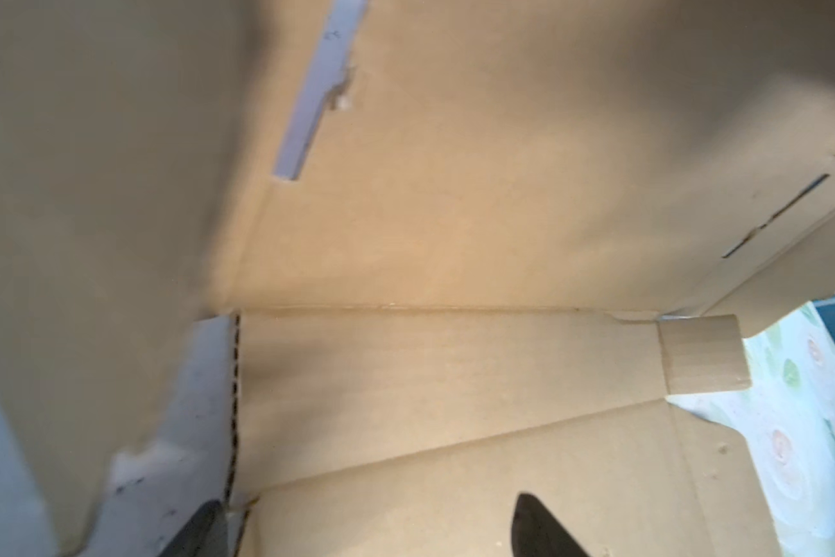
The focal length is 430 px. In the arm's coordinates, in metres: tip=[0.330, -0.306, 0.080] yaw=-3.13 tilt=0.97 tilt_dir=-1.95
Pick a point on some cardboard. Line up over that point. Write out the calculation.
Cardboard: at (654, 514)
Spot straight below the gripper: (266, 497)
Error right in the image ~ 0.220 m
Error up in the image ~ -0.017 m
Image right, in the arm's axes = (cos(yaw), sin(yaw)) = (cos(-3.13), sin(-3.13)) = (-1.000, -0.012)
Image up, in the arm's axes = (-sin(yaw), cos(yaw)) = (0.012, -1.000)
Move = error right * image right + error up * image up = 0.220 * (-1.000, -0.012) + (-0.017) * (0.012, -1.000) = (-0.220, 0.014) m
Goal = tip + move = (0.330, -0.306) + (-0.220, 0.014) = (0.110, -0.292) m
Distance to move = sqrt((-0.220)**2 + 0.014**2) = 0.220 m
Already lined up (within 0.02 m)? 0.220 >= 0.02, so no
